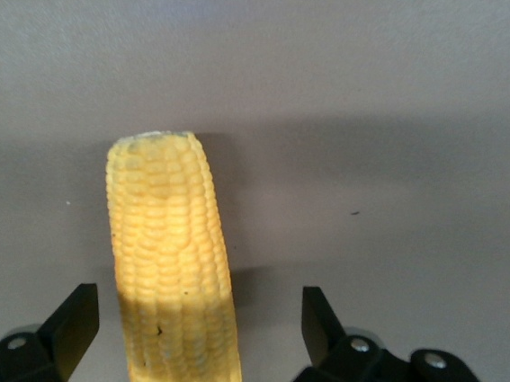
<question>Work out how far the corn is from the camera's viewpoint. No need to be exact. Answer in a sentence.</question>
<answer>The corn lies at roughly 123 mm from the camera.</answer>
<question>Tell me the sideways offset of the corn relative to the end effector. No need to be exact. Answer in a sentence.</question>
<answer>Centering the tool tip on the corn calls for a sideways translation of 9 mm to the left.</answer>
<question>To have my jaws aim straight at the corn, which way in my camera view: up or down? Answer in a sentence.</question>
<answer>For pointing at the corn, the required shift in the wrist image is up.</answer>
